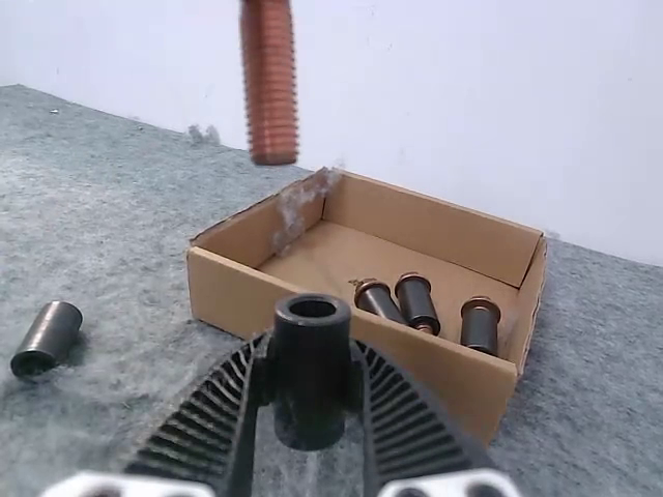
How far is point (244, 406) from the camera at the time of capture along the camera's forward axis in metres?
0.09

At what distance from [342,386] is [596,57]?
1.167 ft

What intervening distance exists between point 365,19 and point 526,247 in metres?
0.24

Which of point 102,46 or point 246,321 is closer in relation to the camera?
point 246,321

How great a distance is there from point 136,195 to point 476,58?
299 mm

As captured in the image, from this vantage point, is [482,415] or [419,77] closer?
[482,415]

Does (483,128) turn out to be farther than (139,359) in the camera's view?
Yes

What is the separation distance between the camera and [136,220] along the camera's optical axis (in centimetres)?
34.9

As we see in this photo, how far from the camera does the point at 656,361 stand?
0.911ft

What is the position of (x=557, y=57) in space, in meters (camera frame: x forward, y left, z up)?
(0.362, -0.178, 0.144)

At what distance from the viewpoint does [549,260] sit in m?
0.38

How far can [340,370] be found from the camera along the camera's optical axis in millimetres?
113

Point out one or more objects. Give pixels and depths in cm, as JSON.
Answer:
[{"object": "loose black sleeve", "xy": [47, 337], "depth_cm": 21.9}]

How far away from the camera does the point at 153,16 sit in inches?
18.86

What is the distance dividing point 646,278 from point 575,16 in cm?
20.6

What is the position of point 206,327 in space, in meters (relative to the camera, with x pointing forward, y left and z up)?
(0.258, 0.066, -0.046)

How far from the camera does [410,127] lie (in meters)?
0.43

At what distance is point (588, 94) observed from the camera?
36.5 centimetres
